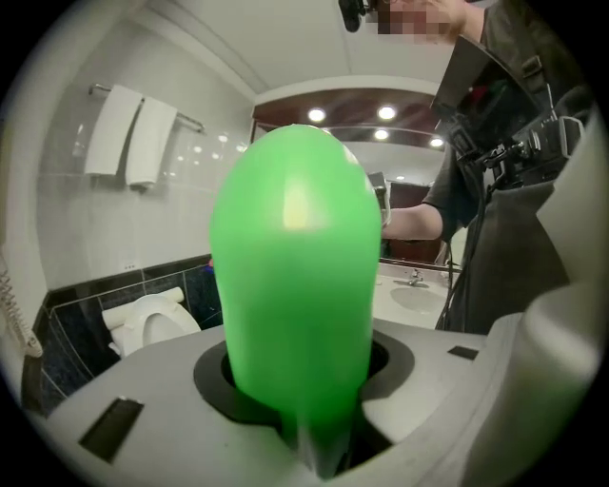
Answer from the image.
### 290mm — is the point at (195, 172) closer than that to the camera? (Y/N)
N

### By what amount is the point at (418, 145) deeper than the point at (259, 240) (mm)? A rough figure will do.
899mm

### What's the z-distance of the point at (338, 136) from the camera (mm)? A rough figure will do.
1140mm

### Need depth of the point at (215, 178) from the camera. [mm] A rough figure will do.
793mm

### I want to know how far the point at (284, 114) is from the camera. [mm] A rough figure will do.
910mm

